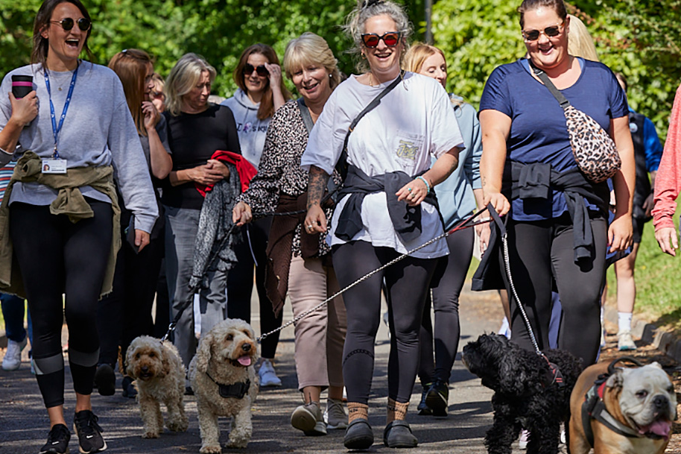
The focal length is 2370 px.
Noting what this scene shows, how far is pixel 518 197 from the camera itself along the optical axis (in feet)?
38.7

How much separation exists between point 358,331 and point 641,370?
371 centimetres

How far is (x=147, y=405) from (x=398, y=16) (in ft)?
9.30

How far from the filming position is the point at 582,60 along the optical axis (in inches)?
485

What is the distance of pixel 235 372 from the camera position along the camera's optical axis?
514 inches

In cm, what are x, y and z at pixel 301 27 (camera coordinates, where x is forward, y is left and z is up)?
(5576, 92, 468)

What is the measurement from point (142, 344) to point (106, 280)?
1.95 meters

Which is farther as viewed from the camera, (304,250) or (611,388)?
(304,250)

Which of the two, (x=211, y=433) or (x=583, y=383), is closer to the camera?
(x=583, y=383)

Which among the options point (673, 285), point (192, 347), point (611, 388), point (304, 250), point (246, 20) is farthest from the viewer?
point (246, 20)

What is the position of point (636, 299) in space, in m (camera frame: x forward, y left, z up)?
(26.12, -3.26, -0.80)

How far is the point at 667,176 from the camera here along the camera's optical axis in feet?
43.0

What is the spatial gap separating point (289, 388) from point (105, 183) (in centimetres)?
589

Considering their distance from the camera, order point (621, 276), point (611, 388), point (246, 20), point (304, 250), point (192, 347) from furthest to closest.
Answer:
1. point (246, 20)
2. point (621, 276)
3. point (192, 347)
4. point (304, 250)
5. point (611, 388)

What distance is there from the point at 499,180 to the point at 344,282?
1341 mm

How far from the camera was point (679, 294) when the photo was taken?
81.4 ft

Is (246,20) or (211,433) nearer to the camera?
(211,433)

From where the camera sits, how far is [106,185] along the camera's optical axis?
12.3m

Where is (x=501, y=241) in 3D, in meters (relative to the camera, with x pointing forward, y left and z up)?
(11.83, -0.80, -0.07)

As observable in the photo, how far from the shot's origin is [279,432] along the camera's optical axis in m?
14.0

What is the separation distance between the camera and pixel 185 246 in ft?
57.2

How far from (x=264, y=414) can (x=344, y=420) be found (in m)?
1.19

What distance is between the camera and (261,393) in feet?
56.9
